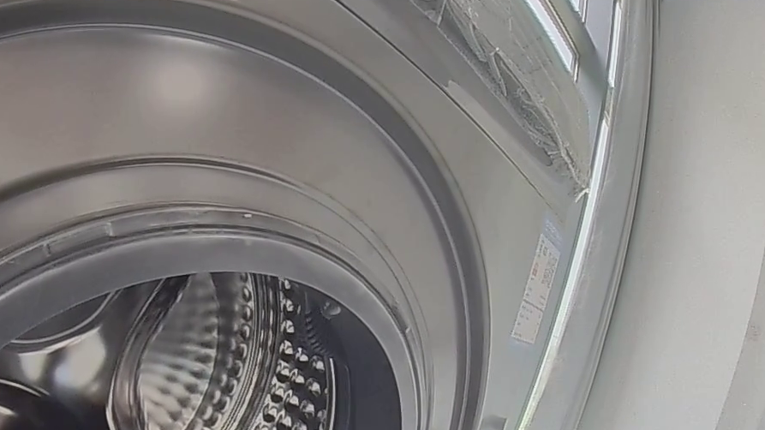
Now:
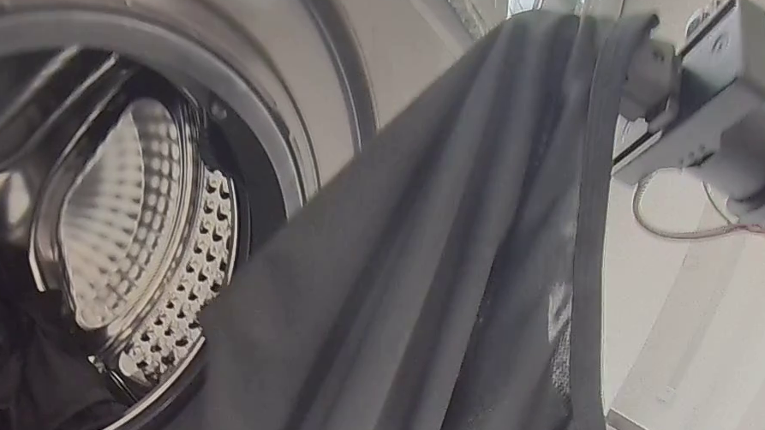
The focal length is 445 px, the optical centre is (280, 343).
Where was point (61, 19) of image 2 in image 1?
[173, 241]
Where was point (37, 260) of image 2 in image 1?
[114, 420]
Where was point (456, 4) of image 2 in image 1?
[552, 153]
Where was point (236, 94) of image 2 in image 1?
[355, 297]
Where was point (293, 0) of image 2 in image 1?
[408, 182]
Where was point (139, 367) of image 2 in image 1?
out of view
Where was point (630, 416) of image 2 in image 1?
out of view
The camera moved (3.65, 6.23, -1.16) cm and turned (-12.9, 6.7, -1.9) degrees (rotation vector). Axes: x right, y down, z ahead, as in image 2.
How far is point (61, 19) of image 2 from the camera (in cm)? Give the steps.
Same point in image 1: (173, 241)
Lens distortion: too large to triangulate
Estimated depth ≈ 14.2 cm
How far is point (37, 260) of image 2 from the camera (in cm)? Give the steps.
Same point in image 1: (114, 420)
Lens distortion: too large to triangulate
Estimated depth ≈ 44.7 cm
